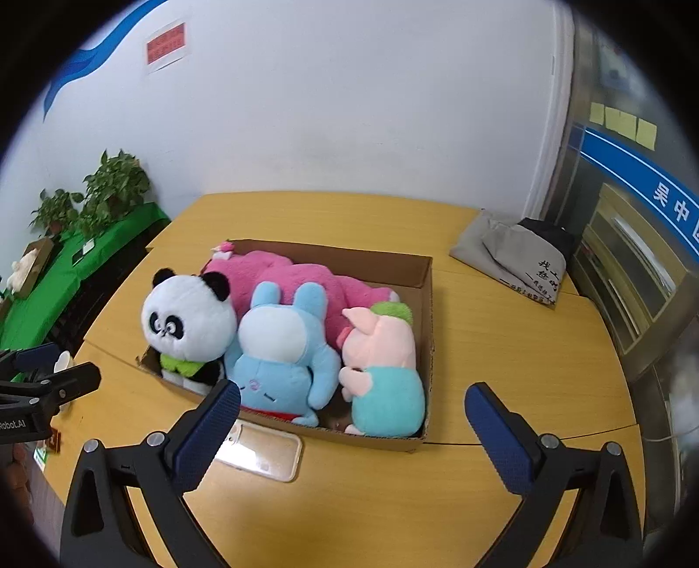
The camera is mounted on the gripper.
What depth does the camera see the spot at (499,291) at (centimeters)? A rough figure will do. Say it as you would aloud.
Fifty-six centimetres
The spot at (506,301) is how far from the camera (centimeters)? A rough figure will do. Say it as you would aloud.
Fifty-four centimetres
the spot at (341,219) further from lens than the spot at (299,515)
Yes
Who's closer to the camera, the spot at (133,253) or the spot at (210,328)?
The spot at (210,328)
Need depth of the spot at (180,301) from the camera. [centimeters] A rough figure will do. Say it as you would aloud.
Thirty-one centimetres
what is distance between the spot at (133,253) and the spot at (299,515)
[centimeters] A rough figure will do. Say it as you would aloud.
One hundred forty-eight centimetres
